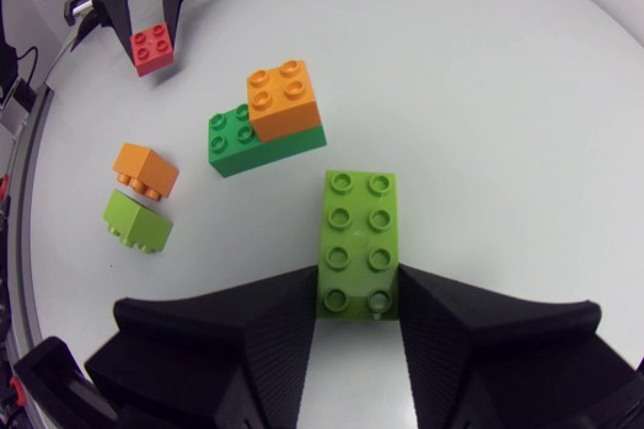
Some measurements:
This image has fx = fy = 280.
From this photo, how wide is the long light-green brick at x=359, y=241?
around 32mm
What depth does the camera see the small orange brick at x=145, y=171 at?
around 121mm
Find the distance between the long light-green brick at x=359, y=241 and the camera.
around 115mm
